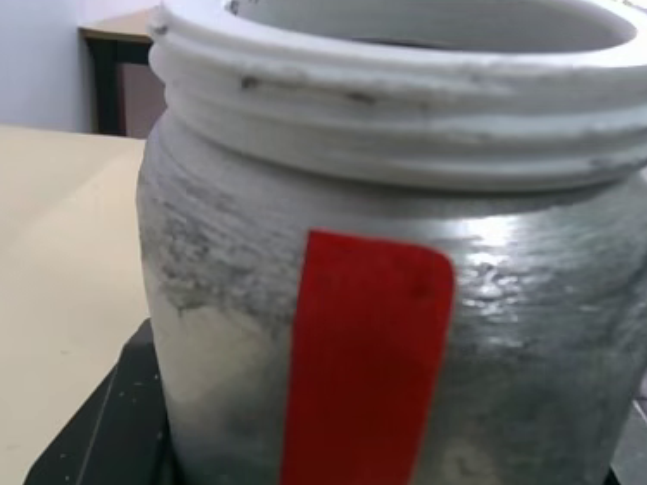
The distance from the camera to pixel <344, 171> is 2.1 inches.
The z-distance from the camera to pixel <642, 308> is 2.3 inches.
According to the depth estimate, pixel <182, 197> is 2.2 inches from the camera.
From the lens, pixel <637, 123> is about 2.2 inches away.
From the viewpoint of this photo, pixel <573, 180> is 2.2 inches away.
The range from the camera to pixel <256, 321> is 2.1 inches.
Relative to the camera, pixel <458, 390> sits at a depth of 2.1 inches.
